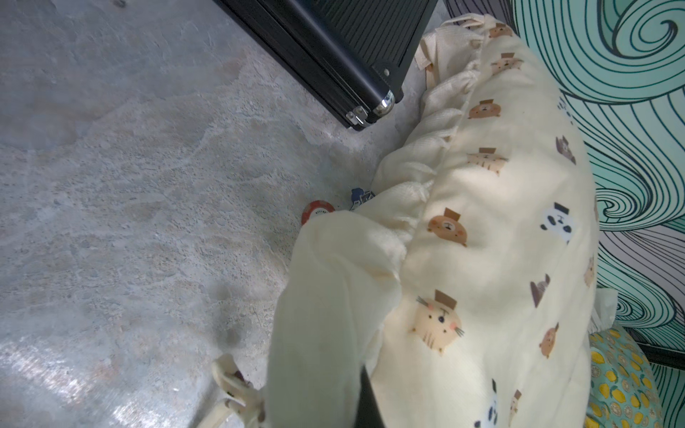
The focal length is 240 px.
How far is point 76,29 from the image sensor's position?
155 millimetres

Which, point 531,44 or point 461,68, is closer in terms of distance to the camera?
point 461,68

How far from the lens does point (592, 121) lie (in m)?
0.41

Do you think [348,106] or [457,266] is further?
[348,106]

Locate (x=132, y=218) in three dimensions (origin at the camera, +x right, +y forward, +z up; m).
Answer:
(-0.141, 0.163, -0.001)

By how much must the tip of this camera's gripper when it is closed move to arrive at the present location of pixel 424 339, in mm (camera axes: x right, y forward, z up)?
(54, 57, -22)

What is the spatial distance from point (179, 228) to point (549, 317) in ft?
1.06

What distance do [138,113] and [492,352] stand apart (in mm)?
292

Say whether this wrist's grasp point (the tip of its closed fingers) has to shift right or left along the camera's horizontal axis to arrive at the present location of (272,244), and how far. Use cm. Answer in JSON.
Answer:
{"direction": "left", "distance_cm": 5.9}

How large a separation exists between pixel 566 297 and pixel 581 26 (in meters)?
0.38

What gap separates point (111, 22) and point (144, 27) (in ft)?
0.06

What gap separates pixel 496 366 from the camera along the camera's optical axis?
6.61 inches

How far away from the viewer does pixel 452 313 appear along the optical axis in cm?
16.2

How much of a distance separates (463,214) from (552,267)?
9.9cm

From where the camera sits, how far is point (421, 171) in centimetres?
21.7

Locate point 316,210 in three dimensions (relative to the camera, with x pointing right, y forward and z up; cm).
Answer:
(-2.2, 23.1, 0.6)

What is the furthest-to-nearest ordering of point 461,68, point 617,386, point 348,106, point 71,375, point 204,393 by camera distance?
point 617,386
point 461,68
point 348,106
point 204,393
point 71,375

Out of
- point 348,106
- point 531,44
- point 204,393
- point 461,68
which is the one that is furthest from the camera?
point 531,44

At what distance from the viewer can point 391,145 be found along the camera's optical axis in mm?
292

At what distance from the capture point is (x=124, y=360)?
0.16m

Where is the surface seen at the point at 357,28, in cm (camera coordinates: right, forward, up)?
(1.5, 20.0, 14.7)

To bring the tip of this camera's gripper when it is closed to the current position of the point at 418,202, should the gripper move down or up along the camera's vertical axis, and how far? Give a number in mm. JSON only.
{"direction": "up", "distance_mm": 62}

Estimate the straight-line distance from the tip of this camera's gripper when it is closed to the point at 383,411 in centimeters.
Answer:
7.0

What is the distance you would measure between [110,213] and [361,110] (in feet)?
0.67

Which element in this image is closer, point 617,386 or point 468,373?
point 468,373

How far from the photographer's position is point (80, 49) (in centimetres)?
15.6

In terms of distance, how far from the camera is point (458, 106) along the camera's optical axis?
0.26m
